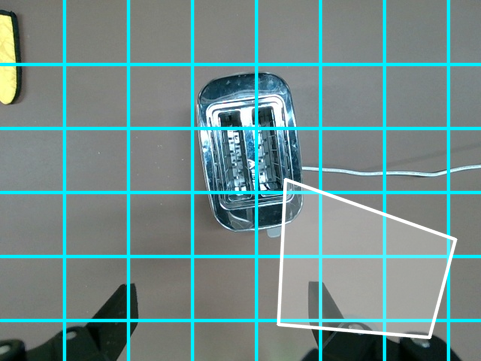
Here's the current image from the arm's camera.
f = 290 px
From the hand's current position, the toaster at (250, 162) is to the right.
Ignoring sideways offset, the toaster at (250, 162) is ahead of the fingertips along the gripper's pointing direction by 0.30 m.
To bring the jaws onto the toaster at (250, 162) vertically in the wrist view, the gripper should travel 0.06 m up.
